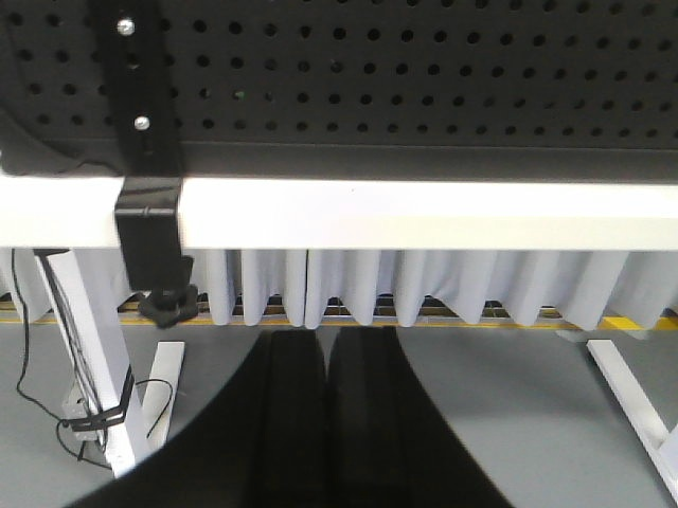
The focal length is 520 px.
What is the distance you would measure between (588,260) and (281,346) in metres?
1.334

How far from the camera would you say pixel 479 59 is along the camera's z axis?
0.259 meters

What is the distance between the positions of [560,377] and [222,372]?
0.811 m

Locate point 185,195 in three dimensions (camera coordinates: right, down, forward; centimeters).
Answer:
(-7.4, -1.9, 27.4)

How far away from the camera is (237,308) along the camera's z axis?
1.337 meters

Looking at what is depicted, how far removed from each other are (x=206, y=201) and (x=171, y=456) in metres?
0.212

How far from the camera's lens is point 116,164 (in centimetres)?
27.4

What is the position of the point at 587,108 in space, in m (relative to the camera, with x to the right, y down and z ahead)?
(0.138, -0.065, 0.280)

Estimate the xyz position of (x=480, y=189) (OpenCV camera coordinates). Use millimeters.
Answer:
(85, -23, 291)

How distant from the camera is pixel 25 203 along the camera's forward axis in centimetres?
26.6

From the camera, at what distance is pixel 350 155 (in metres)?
0.284

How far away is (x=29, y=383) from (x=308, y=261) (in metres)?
0.670

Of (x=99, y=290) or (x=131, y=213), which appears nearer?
(x=131, y=213)

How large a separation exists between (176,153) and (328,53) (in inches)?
3.63

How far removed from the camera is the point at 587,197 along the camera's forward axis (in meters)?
0.295

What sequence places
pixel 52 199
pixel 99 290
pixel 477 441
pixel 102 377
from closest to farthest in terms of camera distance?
pixel 52 199 → pixel 99 290 → pixel 102 377 → pixel 477 441

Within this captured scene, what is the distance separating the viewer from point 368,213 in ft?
0.910

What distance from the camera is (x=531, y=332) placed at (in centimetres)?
138.8

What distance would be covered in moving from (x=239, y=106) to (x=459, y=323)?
123.4 centimetres

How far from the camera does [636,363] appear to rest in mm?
1333

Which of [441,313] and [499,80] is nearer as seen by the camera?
[499,80]

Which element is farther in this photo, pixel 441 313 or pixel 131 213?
pixel 441 313

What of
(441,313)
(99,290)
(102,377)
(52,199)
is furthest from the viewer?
(441,313)
